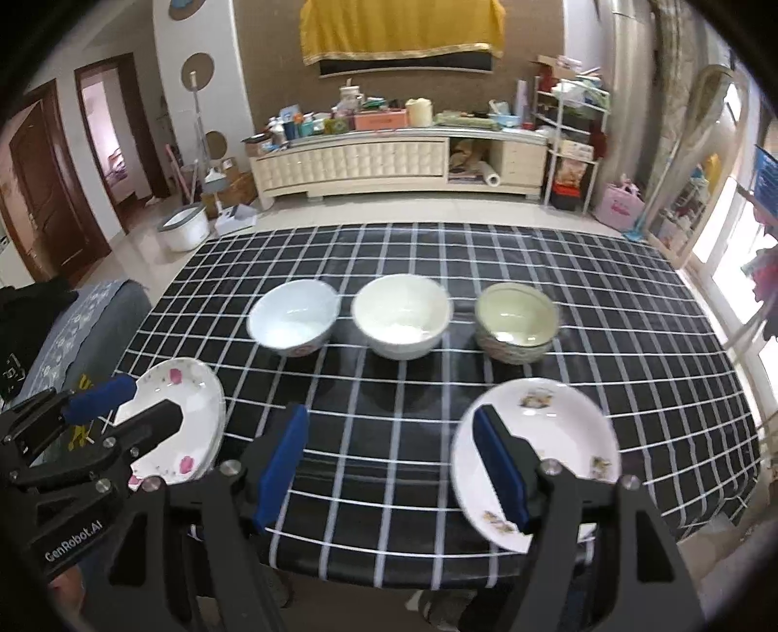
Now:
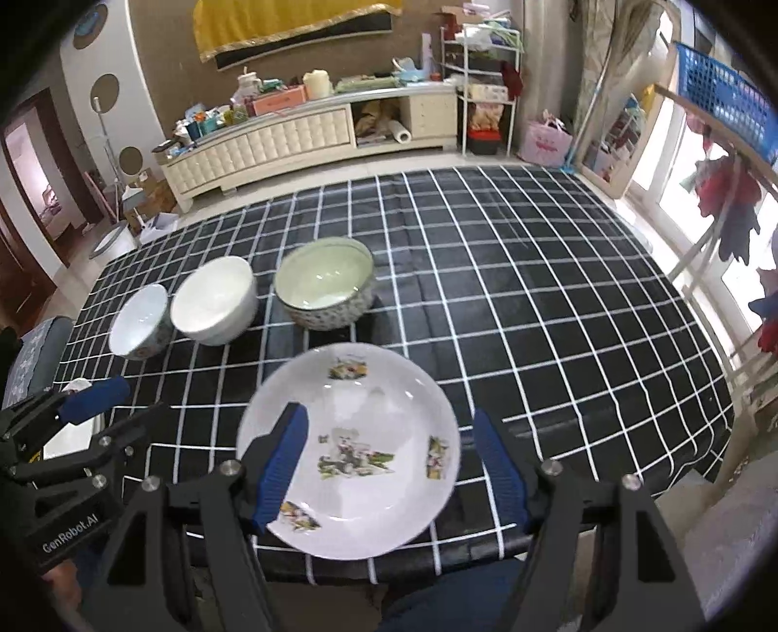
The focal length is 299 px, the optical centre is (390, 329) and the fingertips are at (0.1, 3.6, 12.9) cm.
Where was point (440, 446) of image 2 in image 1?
[603, 463]
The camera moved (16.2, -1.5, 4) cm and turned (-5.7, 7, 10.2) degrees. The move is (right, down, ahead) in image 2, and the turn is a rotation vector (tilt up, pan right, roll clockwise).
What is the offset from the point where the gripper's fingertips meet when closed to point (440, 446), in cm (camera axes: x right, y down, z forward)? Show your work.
In image 1: (603, 463)
Lens distortion: too large to triangulate
Depth ≈ 21.0 cm
Right of the camera ≈ 3.8 cm
Down from the camera ≈ 8.7 cm
Offset = (right, down, depth) - fingertips = (3.8, 8.7, 21.0) - (0.1, 3.6, 12.9) = (3.7, 5.1, 8.1) cm
Between the fingers? no
